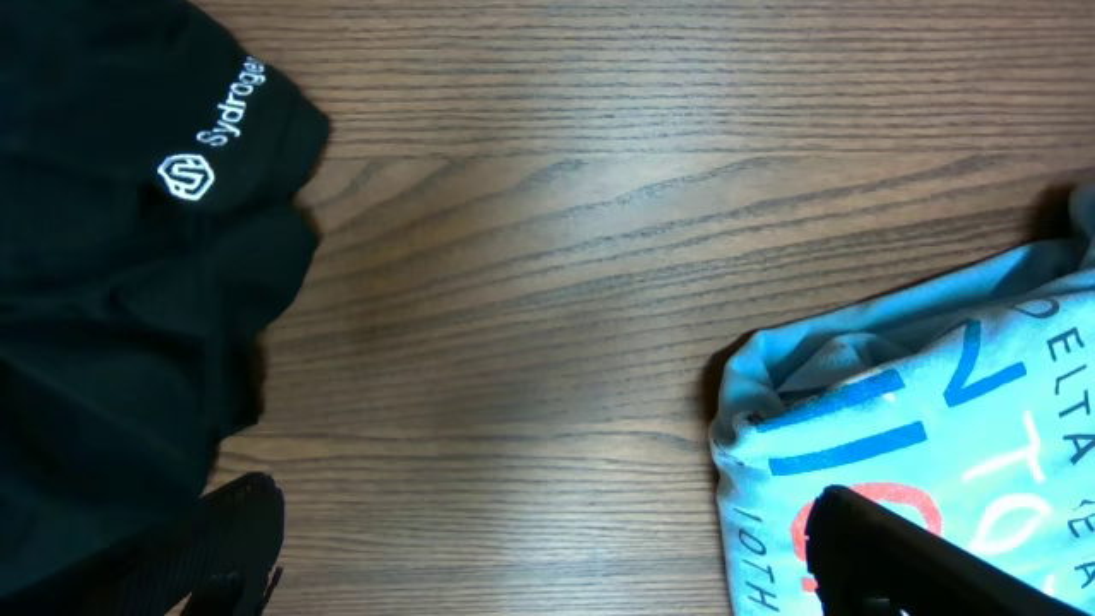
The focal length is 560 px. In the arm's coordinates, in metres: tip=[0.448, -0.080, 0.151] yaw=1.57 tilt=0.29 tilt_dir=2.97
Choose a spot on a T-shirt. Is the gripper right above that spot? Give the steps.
T-shirt: at (165, 136)
Spot straight below the gripper: (529, 326)
Gap right in the image ≈ -0.126 m
Gap up in the image ≈ 0.076 m
Image right, in the arm's axes = (cos(yaw), sin(yaw)) = (cos(1.57), sin(1.57)) = (0.001, 1.000)
Image up, in the arm's axes = (-sin(yaw), cos(yaw)) = (-1.000, 0.001)
Move = gap right · image right + gap up · image up = -0.126 · (0.001, 1.000) + 0.076 · (-1.000, 0.001) = (-0.076, -0.126) m
Goal = tip + move = (0.448, -0.080) + (-0.076, -0.126) = (0.372, -0.206) m
Distance to move = √((-0.076)² + (-0.126)²) = 0.147 m
Lined up (within 0.02 m)? 0.147 ≥ 0.02, so no
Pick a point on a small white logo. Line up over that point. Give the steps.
Small white logo: at (183, 170)
Spot straight below the gripper: (529, 326)
Gap right in the image ≈ -0.121 m
Gap up in the image ≈ 0.065 m
Image right, in the arm's axes = (cos(yaw), sin(yaw)) = (cos(1.57), sin(1.57)) = (0.001, 1.000)
Image up, in the arm's axes = (-sin(yaw), cos(yaw)) = (-1.000, 0.001)
Move = gap right · image right + gap up · image up = -0.121 · (0.001, 1.000) + 0.065 · (-1.000, 0.001) = (-0.065, -0.121) m
Goal = tip + move = (0.448, -0.080) + (-0.065, -0.121) = (0.383, -0.201) m
Distance to move = √((-0.065)² + (-0.121)²) = 0.137 m
Already lined up (within 0.02 m)? 0.137 ≥ 0.02, so no
